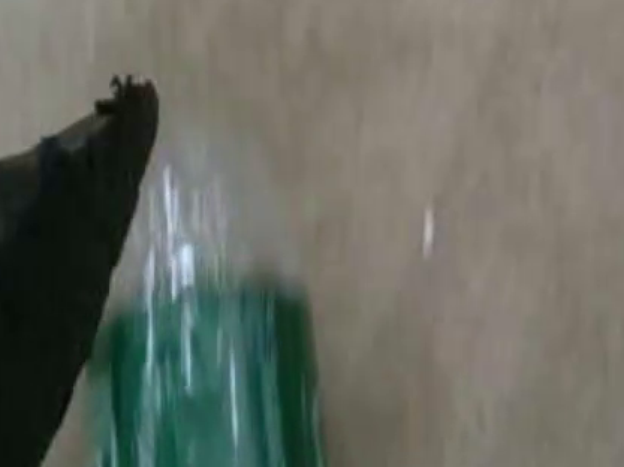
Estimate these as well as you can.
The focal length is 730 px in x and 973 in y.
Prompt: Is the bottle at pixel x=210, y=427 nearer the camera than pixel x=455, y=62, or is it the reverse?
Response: The bottle at pixel x=210, y=427 is closest.

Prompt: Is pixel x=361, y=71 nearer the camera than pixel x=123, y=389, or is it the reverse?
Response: Pixel x=123, y=389 is closest.

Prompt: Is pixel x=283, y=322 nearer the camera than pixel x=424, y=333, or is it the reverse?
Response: Pixel x=283, y=322 is closest.

